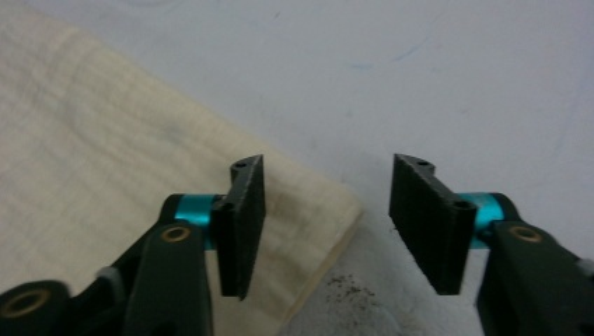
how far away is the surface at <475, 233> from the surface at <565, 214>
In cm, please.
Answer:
about 7.2 cm
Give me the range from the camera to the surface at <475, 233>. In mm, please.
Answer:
about 71 mm
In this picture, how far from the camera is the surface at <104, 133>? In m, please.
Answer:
about 0.127 m
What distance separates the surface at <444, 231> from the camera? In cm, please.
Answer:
about 6.9 cm
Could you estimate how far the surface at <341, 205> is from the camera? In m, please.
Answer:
about 0.104 m
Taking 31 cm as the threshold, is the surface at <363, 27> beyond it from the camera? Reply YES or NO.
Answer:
NO
